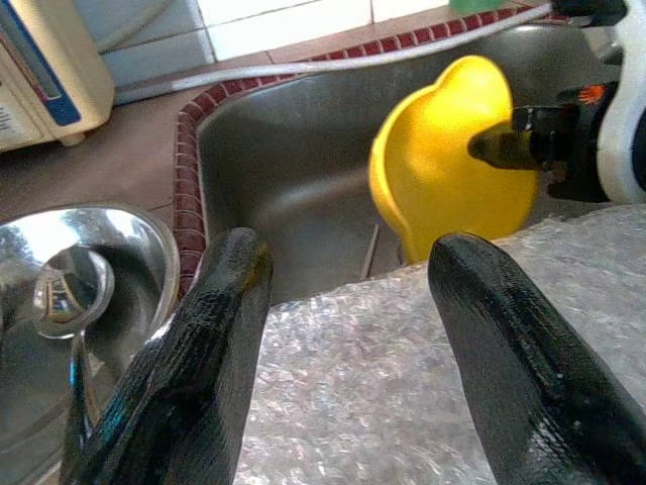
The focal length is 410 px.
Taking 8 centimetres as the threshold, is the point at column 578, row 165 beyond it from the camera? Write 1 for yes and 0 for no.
1
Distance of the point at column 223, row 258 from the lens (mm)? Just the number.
89
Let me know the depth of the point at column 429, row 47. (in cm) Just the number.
41.8
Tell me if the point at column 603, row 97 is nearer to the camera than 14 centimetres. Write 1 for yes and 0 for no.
0
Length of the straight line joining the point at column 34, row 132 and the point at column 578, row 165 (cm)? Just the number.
35.8
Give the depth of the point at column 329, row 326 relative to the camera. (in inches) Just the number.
5.3
